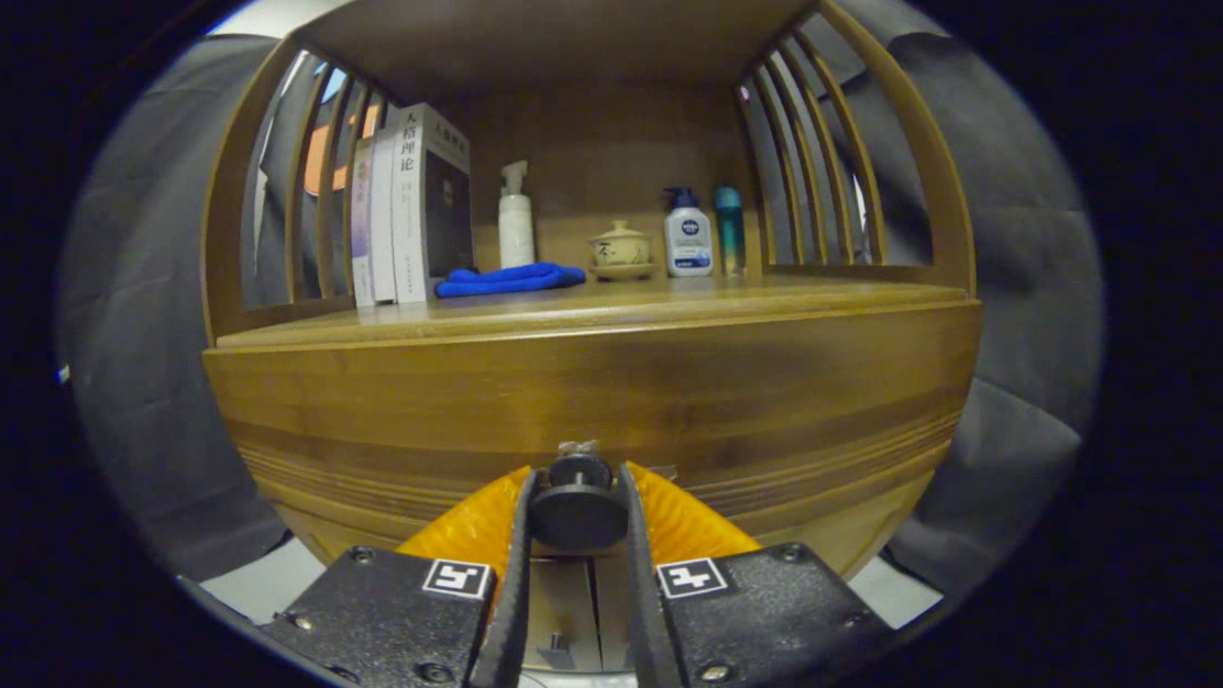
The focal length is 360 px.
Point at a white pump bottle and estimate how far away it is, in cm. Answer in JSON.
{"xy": [516, 218], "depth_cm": 42.6}
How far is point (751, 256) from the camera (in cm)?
46.3
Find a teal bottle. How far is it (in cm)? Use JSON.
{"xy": [729, 218], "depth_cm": 43.9}
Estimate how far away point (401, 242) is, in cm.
34.0
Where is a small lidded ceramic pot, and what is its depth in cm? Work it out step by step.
Pixel: (621, 248)
Endpoints: (591, 252), (651, 247)
Size in the image = sqrt((651 - 591)^2 + (252 - 247)^2) = 60 px
True size: about 7.3 cm
Distance from the camera = focal length * true size / size in the image = 360 * 7.3 / 60 = 43.8 cm
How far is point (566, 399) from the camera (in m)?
0.142
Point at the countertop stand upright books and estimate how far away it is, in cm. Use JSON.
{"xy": [416, 204], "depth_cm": 33.0}
